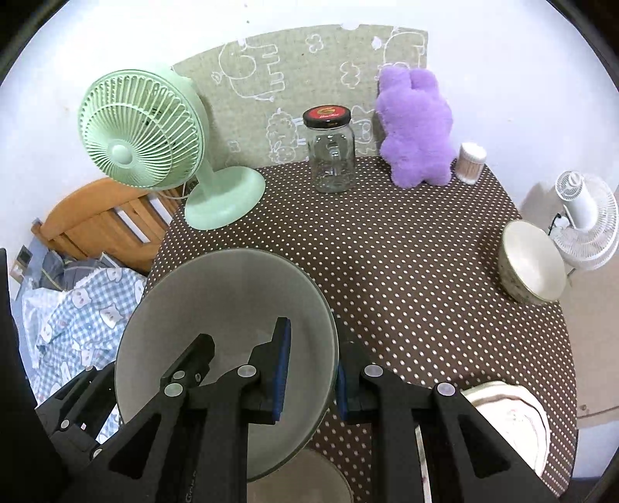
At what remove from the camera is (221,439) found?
0.157 ft

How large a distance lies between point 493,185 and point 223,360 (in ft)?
1.777

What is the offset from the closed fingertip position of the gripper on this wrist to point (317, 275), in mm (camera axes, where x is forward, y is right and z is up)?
(185, 12, 22)

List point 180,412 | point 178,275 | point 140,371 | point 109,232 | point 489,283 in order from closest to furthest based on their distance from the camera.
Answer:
1. point 180,412
2. point 140,371
3. point 178,275
4. point 489,283
5. point 109,232

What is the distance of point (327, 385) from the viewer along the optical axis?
83mm

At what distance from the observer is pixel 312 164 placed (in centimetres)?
35.9

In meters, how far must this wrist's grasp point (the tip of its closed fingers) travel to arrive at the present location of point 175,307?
0.088

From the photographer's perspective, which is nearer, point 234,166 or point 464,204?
point 464,204

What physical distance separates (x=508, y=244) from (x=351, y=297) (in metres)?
0.220

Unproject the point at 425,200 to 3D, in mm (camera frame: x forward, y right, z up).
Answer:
(360, 199, 109)

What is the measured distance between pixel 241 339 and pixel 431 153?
0.377 meters

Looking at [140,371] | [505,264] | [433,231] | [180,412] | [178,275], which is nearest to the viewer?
[180,412]

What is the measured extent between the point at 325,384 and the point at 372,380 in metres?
0.021

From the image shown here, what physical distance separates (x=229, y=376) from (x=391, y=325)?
0.228m

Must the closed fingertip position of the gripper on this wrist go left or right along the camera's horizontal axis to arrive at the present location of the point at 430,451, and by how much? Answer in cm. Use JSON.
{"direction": "right", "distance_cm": 3.8}

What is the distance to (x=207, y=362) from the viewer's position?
125mm

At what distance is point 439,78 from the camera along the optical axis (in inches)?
11.40

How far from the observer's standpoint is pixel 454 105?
32.8 cm

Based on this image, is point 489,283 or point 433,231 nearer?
point 489,283

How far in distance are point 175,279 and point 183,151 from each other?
0.195 meters

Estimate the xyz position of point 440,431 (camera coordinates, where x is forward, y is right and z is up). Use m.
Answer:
(0.050, 0.040, -0.050)

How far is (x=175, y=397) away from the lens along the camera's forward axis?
0.061 metres

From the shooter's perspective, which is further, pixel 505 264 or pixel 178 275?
pixel 505 264

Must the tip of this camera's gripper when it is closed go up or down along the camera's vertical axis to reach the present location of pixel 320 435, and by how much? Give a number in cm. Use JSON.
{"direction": "down", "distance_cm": 14.3}

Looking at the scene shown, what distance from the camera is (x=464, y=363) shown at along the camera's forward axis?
0.711 ft

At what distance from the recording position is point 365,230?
0.343 m

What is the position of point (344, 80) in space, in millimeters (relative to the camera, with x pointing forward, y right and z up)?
(324, 64, 323)
